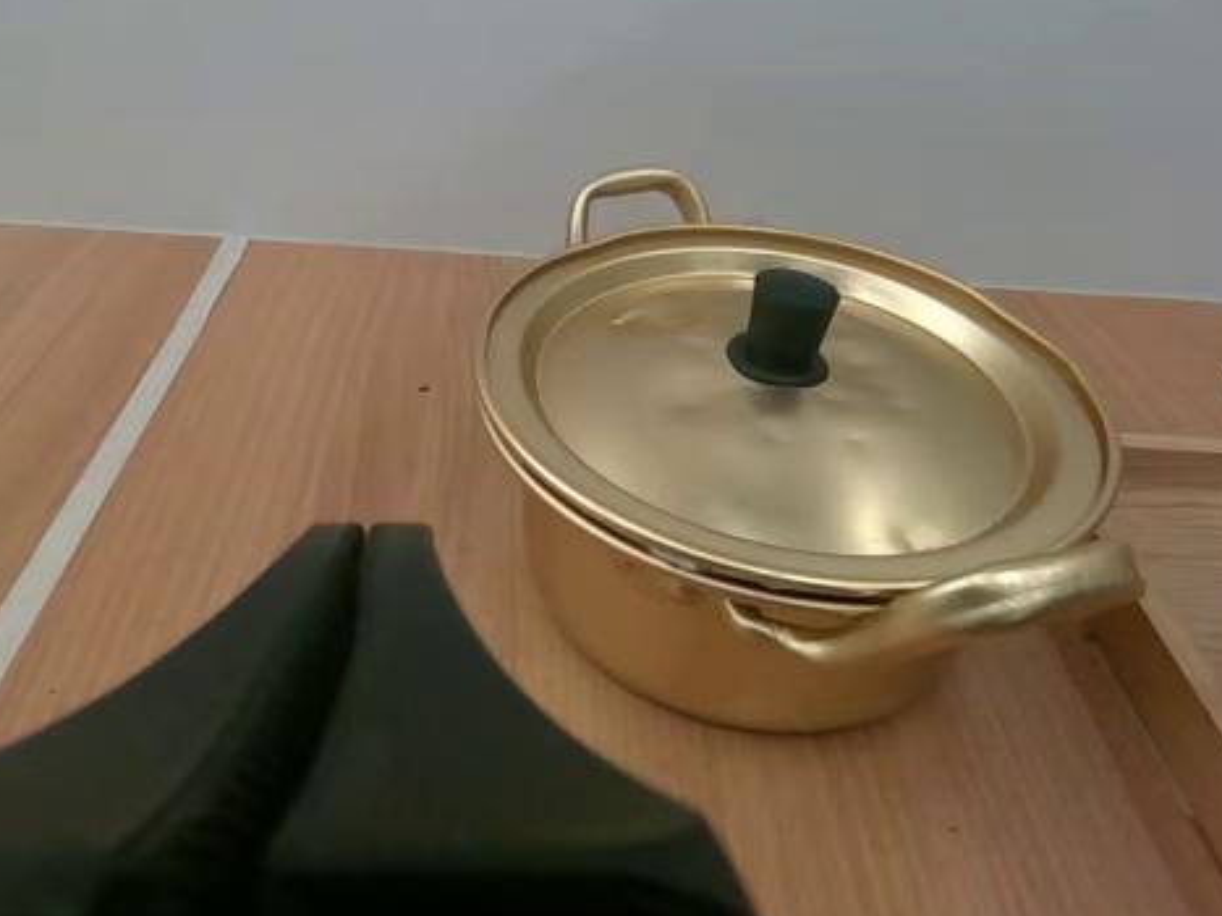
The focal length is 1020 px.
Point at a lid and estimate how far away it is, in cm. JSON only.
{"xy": [783, 409], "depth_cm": 26.3}
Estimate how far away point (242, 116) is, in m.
0.469
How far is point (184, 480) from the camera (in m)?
0.345
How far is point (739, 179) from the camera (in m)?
0.467
